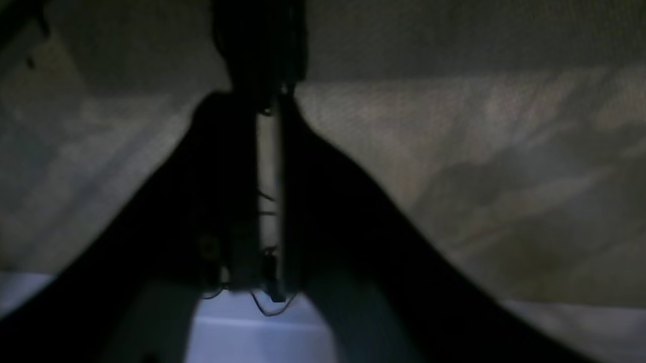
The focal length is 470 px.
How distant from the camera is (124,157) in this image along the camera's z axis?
34.47 inches

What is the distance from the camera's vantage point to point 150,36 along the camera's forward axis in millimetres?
670

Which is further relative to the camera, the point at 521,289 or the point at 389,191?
the point at 521,289

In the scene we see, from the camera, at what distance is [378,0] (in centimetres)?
61.4

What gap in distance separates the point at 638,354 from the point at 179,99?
112.5cm

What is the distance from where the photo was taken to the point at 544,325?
116.2 centimetres

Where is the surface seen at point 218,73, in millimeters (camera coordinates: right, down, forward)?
(-166, -171, 719)

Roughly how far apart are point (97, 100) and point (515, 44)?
661 mm

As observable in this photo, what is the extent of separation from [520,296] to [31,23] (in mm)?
1176

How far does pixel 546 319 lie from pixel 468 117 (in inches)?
25.64

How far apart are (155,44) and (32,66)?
235mm

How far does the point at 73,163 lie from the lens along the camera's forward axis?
89.5cm

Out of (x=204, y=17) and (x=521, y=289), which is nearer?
(x=204, y=17)

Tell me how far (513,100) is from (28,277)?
130.6cm

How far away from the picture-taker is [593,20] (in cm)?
63.2

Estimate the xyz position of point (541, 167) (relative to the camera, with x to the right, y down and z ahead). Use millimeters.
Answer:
(360, -25, 834)

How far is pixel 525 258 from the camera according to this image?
103.5 centimetres

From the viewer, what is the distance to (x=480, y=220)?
3.110ft

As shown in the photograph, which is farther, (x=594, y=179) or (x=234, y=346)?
(x=234, y=346)

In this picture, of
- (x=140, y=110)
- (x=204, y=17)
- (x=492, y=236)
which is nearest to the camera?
(x=204, y=17)

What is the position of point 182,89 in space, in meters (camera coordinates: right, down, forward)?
(-0.234, -0.153, 0.746)

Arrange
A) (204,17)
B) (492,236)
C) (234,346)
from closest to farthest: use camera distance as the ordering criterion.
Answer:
(204,17) < (492,236) < (234,346)

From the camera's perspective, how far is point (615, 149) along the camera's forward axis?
79.7cm
